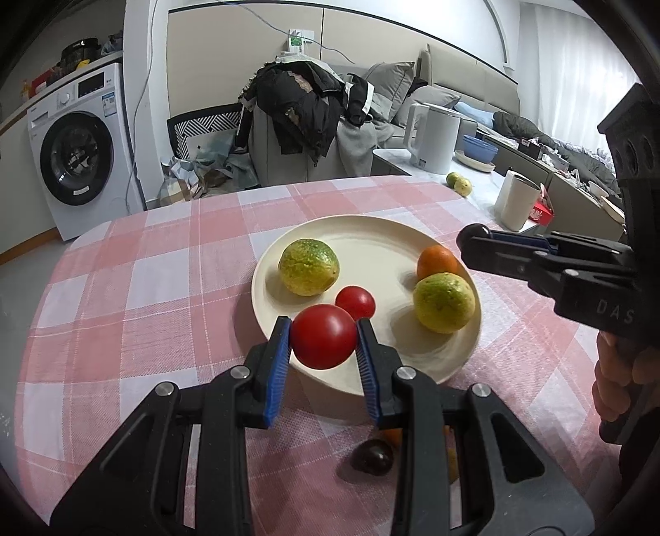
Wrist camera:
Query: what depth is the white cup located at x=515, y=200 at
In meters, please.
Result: The depth is 0.489 meters.
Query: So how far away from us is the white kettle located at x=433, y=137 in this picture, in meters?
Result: Approximately 0.684 meters.
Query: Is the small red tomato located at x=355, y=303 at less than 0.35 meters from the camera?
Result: yes
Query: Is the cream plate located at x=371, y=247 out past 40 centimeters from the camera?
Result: no
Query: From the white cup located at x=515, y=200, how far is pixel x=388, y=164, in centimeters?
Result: They're about 43.1 centimeters apart.
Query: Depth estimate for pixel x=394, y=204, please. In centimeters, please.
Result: The depth is 36.9 centimeters.
